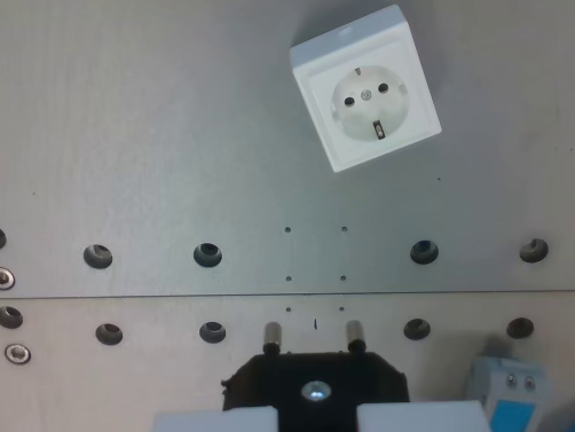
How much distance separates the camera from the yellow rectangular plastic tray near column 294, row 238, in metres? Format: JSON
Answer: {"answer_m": null}
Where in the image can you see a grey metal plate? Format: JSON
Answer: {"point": [115, 103]}
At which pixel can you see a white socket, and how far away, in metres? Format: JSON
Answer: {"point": [363, 89], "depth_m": 0.369}
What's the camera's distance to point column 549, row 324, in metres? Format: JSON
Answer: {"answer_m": 0.476}
